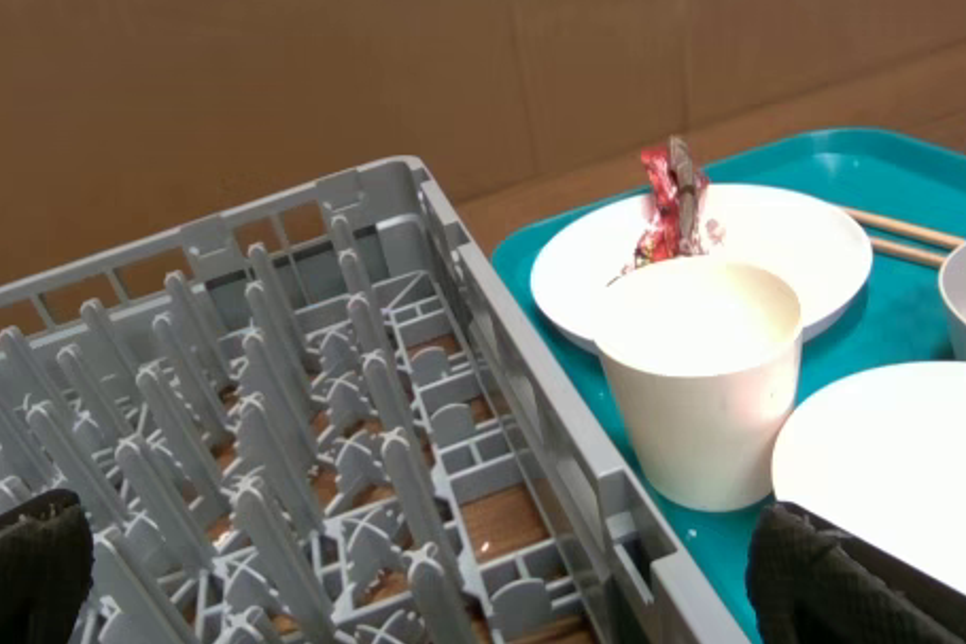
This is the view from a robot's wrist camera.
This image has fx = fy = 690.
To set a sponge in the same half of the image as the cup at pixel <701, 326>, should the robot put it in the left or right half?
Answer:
Right.
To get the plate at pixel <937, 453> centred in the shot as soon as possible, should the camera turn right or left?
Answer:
Right.
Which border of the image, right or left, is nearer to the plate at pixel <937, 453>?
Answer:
Right.
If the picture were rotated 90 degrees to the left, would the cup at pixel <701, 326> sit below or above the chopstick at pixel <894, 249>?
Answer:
Below.
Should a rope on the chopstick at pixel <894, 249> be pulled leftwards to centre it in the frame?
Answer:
Yes.
